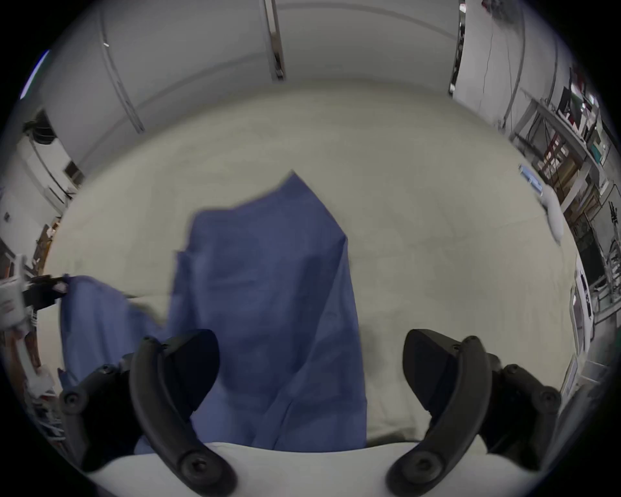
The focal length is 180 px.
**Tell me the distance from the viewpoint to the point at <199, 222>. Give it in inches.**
The point at <199, 222> has a depth from the camera of 6.1 inches.

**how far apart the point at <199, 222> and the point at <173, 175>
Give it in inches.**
The distance separating the point at <199, 222> and the point at <173, 175> is roughly 5.2 inches.

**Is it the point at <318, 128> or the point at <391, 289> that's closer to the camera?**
For the point at <318, 128> versus the point at <391, 289>, closer to the camera is the point at <391, 289>.

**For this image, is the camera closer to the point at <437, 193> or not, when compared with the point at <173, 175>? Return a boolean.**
true

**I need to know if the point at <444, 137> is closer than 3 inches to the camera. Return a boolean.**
false

